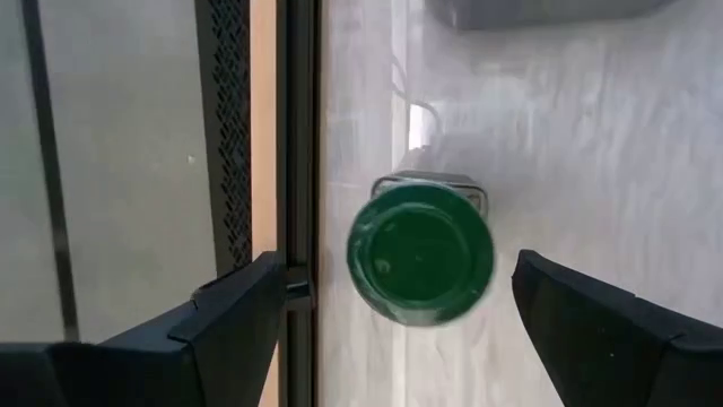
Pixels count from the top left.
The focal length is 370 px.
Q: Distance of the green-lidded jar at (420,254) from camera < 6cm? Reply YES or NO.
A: NO
